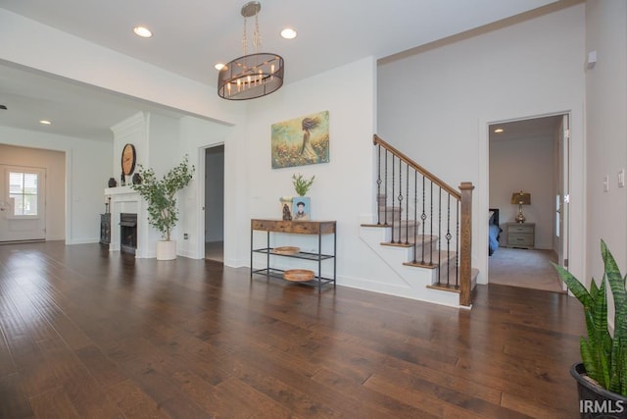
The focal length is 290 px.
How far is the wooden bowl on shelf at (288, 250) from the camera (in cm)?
377.1
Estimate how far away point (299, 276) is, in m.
3.623
